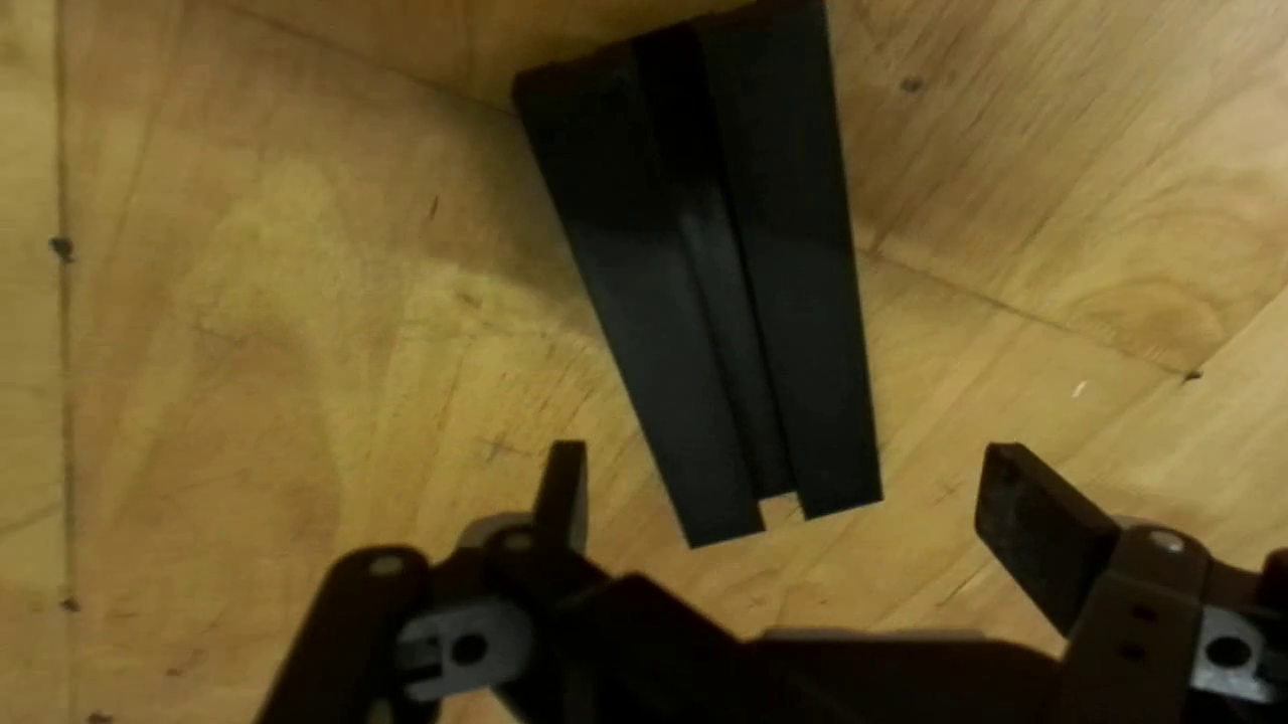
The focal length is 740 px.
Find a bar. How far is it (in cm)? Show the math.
Location: (644, 302)
Edge pixels: (596, 314), (852, 241)
Span in pixels = √((852 - 596)² + (314 - 241)²) = 266 px
Physical span ≈ 6.3 cm
Distance = focal length · physical span / span in pixels = 740 · 6.3 / 266 = 17.5 cm
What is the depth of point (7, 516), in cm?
22.0
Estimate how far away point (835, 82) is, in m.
0.17
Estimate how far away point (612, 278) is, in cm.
17.2
